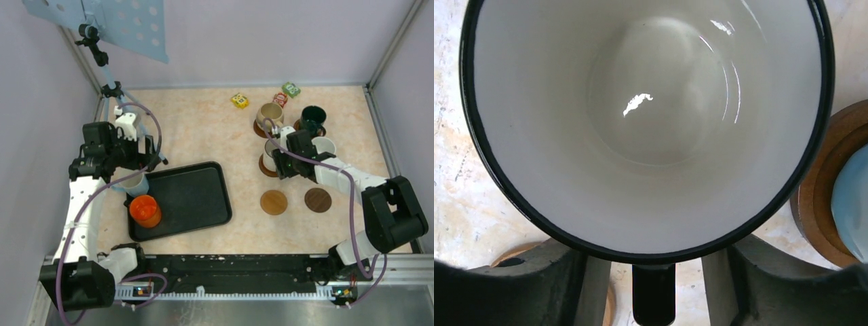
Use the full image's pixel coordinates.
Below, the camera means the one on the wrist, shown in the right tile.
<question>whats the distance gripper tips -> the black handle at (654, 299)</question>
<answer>5.3 cm</answer>
